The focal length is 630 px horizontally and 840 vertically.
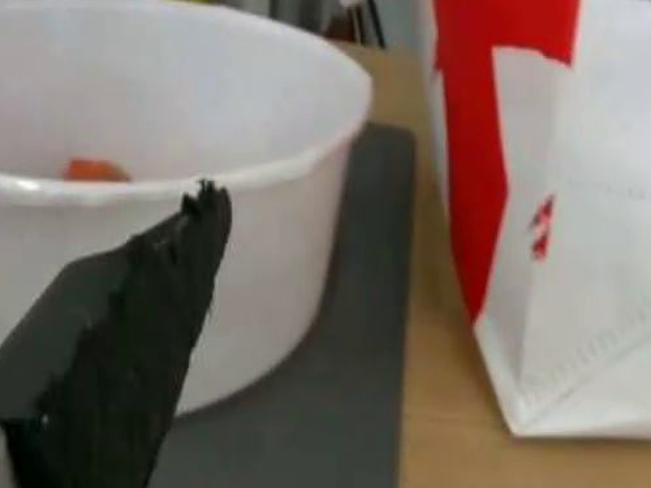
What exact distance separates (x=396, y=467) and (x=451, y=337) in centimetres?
8.8

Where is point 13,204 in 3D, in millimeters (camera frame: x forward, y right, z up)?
(218, -96, 10)

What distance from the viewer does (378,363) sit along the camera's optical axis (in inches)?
12.77

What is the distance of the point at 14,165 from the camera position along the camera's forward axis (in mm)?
393

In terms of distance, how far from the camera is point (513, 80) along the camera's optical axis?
248 millimetres

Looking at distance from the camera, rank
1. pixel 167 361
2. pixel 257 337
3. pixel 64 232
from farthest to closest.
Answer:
pixel 257 337 → pixel 64 232 → pixel 167 361

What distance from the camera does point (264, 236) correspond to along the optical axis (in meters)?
0.259

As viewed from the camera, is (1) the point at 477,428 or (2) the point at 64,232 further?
(1) the point at 477,428

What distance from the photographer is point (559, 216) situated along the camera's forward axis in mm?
243

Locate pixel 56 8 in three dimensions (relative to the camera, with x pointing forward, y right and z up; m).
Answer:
(0.395, -0.153, 0.103)

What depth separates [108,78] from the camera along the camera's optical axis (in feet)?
1.355

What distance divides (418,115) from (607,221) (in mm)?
380

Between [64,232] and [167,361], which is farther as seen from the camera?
[64,232]

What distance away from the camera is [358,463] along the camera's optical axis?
0.906ft

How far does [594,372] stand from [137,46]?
0.305 m

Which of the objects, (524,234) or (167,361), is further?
(524,234)

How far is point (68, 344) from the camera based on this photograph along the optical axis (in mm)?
86

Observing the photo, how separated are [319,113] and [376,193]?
0.390ft

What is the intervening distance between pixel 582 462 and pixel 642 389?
3.8cm

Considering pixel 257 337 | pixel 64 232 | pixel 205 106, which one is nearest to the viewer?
pixel 64 232

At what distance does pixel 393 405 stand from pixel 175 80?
21.7 centimetres

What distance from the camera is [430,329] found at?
1.147 ft

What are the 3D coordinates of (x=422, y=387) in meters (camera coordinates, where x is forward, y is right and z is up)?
(0.313, 0.048, -0.053)
